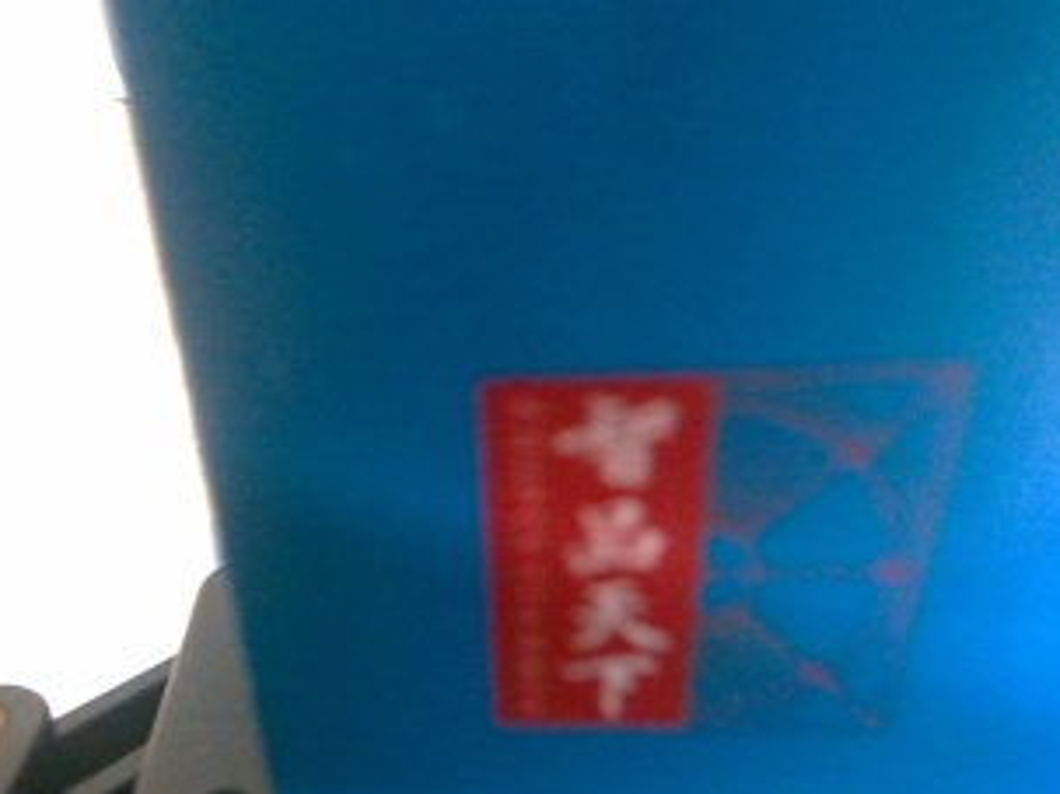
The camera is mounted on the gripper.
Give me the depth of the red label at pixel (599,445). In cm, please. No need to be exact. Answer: 5 cm
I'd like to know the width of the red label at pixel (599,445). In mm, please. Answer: 14 mm
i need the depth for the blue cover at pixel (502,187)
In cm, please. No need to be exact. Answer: 4 cm
